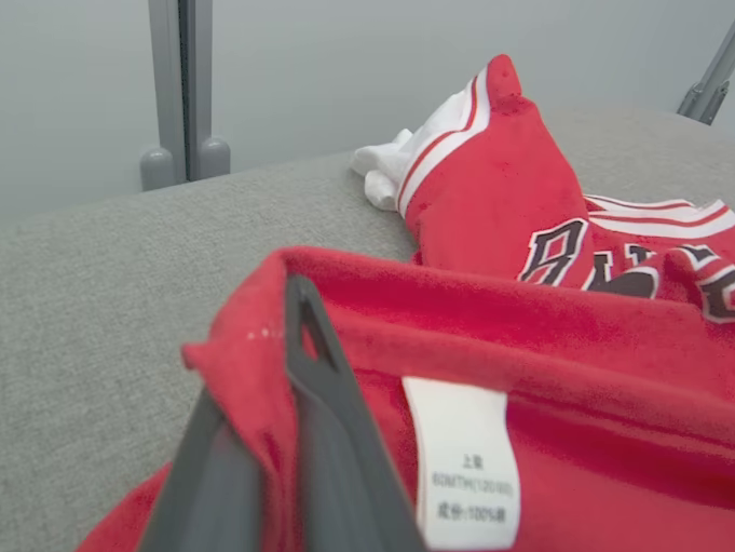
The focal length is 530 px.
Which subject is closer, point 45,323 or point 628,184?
point 45,323

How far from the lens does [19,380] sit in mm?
185

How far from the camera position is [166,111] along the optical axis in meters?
0.552

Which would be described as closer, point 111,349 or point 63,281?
point 111,349

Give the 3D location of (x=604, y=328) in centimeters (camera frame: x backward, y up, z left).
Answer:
(-20.8, -2.0, -8.7)

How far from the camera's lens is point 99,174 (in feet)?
1.789

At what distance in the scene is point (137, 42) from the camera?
0.487 meters

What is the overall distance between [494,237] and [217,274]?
13.4 centimetres

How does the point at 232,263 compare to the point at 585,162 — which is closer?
the point at 232,263

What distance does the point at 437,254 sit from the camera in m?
0.244

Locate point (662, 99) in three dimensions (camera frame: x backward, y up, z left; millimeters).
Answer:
(-1106, 348, -577)

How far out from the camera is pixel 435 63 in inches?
28.47

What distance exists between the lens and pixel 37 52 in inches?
17.26

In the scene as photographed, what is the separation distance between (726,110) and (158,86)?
1.179m

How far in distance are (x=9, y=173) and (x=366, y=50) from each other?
1.419 feet

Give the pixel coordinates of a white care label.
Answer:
(462, 461)

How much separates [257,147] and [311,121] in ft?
0.258

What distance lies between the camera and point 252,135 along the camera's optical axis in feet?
2.074
